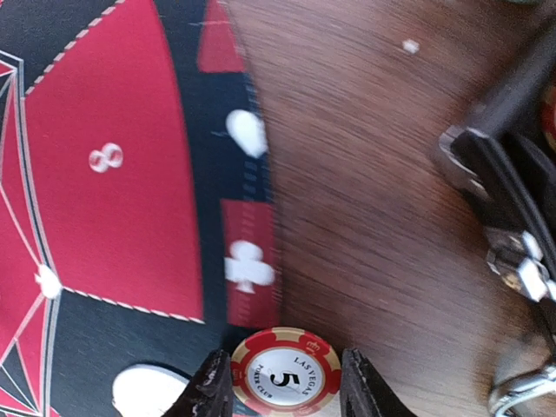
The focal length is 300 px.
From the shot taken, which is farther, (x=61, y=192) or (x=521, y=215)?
(x=61, y=192)

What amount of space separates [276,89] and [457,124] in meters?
0.06

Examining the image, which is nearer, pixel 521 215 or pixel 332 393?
pixel 521 215

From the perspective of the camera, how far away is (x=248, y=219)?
3.58 inches

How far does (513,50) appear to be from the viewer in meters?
0.08

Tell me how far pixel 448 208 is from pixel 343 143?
0.04 m

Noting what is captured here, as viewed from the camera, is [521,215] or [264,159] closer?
[521,215]

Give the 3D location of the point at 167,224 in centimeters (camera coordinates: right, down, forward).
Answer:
(-3.8, 0.6, 9.3)

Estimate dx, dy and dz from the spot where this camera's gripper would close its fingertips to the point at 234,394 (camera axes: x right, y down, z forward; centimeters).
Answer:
(-2.0, 1.7, 0.3)

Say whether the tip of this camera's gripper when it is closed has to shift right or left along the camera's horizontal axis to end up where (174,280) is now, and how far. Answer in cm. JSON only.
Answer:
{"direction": "left", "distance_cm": 3.8}

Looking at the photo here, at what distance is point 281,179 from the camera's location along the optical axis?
0.301ft

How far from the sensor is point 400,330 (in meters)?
0.09

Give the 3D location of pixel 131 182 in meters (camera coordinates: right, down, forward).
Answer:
(-0.052, -0.008, 0.093)

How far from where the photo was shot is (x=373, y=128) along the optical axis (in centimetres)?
8.9

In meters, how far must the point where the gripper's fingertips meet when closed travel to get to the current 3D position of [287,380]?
0.006

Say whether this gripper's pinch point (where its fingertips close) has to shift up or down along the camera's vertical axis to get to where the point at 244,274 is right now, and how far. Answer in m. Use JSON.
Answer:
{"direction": "up", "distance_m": 0.033}

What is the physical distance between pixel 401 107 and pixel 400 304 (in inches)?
2.60

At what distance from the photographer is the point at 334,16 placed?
3.45 inches

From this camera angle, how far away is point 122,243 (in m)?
0.09

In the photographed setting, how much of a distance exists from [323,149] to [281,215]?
24 mm

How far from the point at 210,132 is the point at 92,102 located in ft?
0.17

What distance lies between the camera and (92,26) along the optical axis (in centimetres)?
9.1

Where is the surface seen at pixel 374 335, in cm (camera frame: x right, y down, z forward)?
(3.2, 4.5, 9.2)

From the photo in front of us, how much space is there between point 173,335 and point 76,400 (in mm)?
85

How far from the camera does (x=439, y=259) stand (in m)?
0.09
